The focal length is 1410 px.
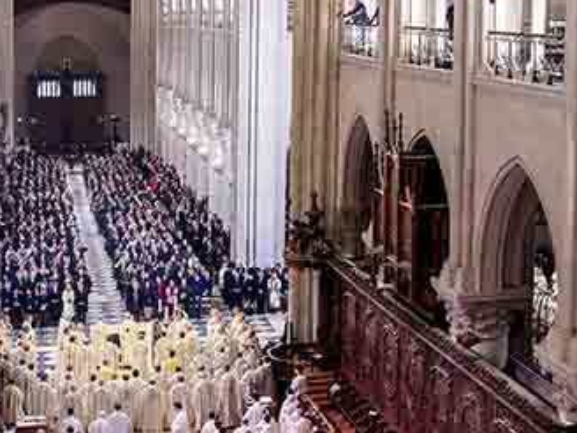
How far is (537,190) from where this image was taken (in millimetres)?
16710

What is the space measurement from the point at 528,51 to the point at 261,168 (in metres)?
15.1

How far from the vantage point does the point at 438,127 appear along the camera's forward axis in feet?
66.3

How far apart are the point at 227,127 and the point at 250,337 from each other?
38.3ft

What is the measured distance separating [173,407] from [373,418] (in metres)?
3.44

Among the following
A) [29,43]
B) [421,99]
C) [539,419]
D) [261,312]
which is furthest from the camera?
[29,43]

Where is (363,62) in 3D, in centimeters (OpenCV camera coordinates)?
(130, -265, 2439)

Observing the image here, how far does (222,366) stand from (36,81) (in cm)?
4160

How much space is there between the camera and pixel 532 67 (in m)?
17.0

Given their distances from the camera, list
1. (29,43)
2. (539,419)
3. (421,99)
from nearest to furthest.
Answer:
(539,419)
(421,99)
(29,43)

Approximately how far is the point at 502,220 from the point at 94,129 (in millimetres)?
48265

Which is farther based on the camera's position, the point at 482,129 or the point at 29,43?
the point at 29,43

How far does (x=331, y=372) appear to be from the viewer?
25426mm

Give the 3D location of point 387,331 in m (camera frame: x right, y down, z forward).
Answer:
(1.56, 1.80, 22.05)

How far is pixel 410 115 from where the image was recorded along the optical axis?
21.6 m

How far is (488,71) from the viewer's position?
60.4 ft

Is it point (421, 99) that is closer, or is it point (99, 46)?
point (421, 99)

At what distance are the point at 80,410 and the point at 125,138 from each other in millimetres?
43220

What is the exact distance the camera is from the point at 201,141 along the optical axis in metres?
41.8

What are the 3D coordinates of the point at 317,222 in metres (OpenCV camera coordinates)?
(0.55, 0.12, 26.23)

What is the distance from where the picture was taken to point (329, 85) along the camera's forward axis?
86.2 feet

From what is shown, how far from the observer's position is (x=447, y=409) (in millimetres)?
19067

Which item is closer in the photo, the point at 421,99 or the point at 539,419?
the point at 539,419
